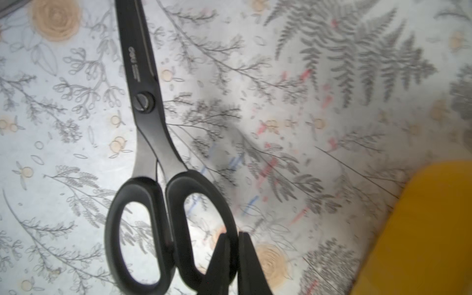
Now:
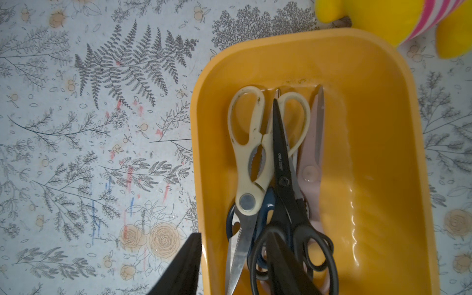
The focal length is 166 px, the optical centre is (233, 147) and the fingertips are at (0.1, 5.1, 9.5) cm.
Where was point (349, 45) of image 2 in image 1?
out of view
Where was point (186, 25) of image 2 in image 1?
[435, 43]
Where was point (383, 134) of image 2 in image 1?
out of view
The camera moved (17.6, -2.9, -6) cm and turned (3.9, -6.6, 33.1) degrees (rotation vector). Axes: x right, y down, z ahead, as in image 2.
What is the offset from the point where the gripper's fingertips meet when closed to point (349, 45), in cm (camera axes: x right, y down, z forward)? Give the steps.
Same point in image 1: out of view, so can't triangulate
Estimated depth ≈ 12.5 cm
Right of the camera ≈ 8.8 cm
Down from the camera ≈ -7.2 cm
Offset = (right, down, depth) − fingertips = (8.8, -7.2, 12.5) − (0.1, 5.1, 9.5) = (8.7, -12.3, 3.0) cm
Between the fingers? no
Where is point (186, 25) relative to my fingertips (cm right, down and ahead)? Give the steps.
Same point in image 1: (435, 43)
Lens distortion: small
With the camera's turn undone = (435, 43) rotated by (-3.9, 6.6, -33.1) degrees = (374, -57)
Shift in x = 374 − 186 = 188 px
Pixels from centre = 374 − 233 = 141 px
Depth = (focal length × move right − pixels from centre × move ahead) ÷ shift = (166 × 17.6 − 141 × (-6)) ÷ 188 = (2921.6 − (-846)) ÷ 188 = 3767.6 ÷ 188 = 20.0 cm
Right of the camera ≈ -5.7 cm
Down from the camera ≈ -13.7 cm
Offset = (right, down, depth) − fingertips = (-5.7, -13.7, 20.0) − (0.1, 5.1, 9.5) = (-5.8, -18.8, 10.5) cm
Between the fingers? no
